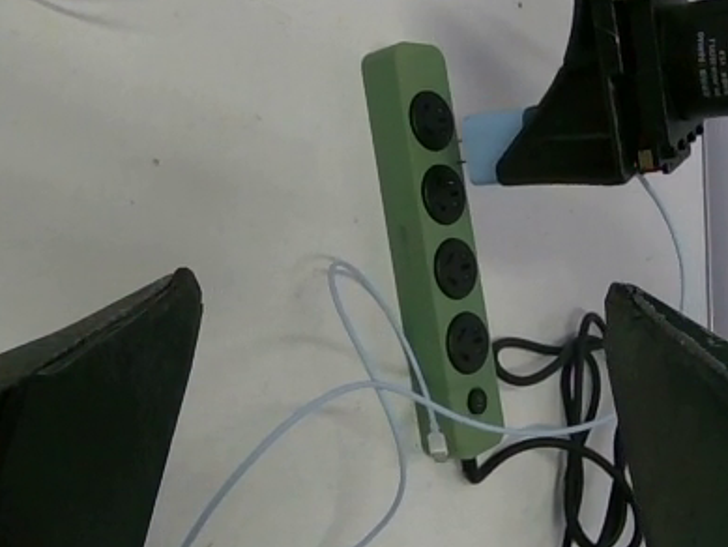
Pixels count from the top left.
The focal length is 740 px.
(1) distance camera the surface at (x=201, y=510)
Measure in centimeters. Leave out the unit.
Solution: 35.3
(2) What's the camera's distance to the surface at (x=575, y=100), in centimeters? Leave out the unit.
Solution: 35.6
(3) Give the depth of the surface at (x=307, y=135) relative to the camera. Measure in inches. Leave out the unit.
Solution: 16.1
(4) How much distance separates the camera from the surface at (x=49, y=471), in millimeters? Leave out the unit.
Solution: 98
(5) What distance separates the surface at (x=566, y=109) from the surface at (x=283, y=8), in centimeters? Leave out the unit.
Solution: 16.6
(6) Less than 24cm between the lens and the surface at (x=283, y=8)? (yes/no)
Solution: no
